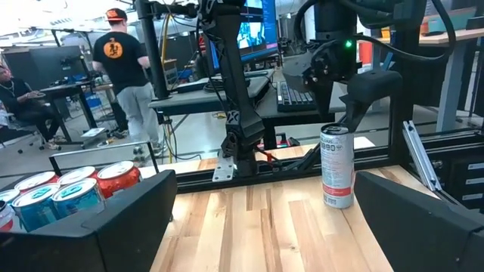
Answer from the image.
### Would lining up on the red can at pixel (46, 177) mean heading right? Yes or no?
no

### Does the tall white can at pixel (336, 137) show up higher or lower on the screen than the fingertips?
higher

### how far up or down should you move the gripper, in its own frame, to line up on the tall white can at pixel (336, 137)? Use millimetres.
83mm down

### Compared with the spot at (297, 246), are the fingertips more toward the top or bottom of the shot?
top

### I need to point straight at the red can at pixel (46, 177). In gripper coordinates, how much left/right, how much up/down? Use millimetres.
336mm left; 142mm down

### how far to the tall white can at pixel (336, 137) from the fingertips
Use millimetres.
about 337mm

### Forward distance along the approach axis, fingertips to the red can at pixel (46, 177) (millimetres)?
about 253mm

